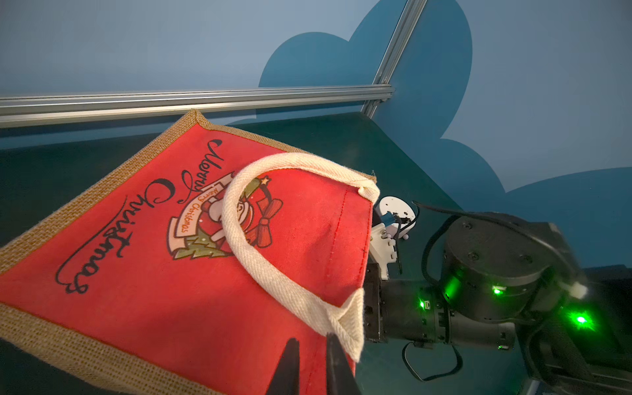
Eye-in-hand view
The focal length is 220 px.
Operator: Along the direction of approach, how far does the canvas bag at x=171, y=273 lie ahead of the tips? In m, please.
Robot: ~0.072 m
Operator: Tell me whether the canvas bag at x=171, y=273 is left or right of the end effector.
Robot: left
